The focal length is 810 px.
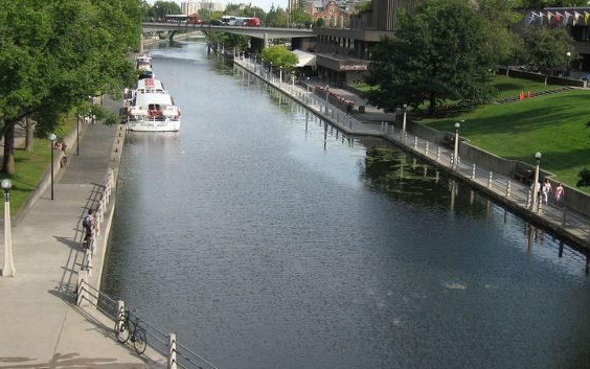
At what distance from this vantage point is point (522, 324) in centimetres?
2515

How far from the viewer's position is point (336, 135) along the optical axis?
2625 inches

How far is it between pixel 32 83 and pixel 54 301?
11282 mm

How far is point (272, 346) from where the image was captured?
73.9 ft

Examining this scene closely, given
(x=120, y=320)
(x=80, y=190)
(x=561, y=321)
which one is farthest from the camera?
(x=80, y=190)

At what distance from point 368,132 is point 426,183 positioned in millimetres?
19399

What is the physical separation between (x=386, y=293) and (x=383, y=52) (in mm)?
43244

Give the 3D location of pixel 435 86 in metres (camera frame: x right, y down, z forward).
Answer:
(11.10, -7.76, 63.93)

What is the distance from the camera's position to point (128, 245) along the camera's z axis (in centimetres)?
3227

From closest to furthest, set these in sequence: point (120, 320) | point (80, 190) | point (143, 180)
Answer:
point (120, 320), point (80, 190), point (143, 180)

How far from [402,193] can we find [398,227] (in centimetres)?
772

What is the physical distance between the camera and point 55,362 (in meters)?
18.9

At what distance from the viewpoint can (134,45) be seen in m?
66.3

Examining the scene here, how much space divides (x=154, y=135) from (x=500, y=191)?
29.8 metres

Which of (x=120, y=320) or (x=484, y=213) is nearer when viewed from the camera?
(x=120, y=320)

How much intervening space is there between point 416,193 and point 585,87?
109 feet

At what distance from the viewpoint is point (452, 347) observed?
2302 centimetres

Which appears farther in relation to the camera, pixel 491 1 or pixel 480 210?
pixel 491 1

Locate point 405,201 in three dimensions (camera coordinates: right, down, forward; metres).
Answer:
(5.79, 0.88, 42.50)

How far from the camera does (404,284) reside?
93.1 feet

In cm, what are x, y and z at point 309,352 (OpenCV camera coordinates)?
(39, 461, 2223)

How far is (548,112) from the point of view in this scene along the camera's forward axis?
60052mm

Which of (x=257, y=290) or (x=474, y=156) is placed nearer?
(x=257, y=290)
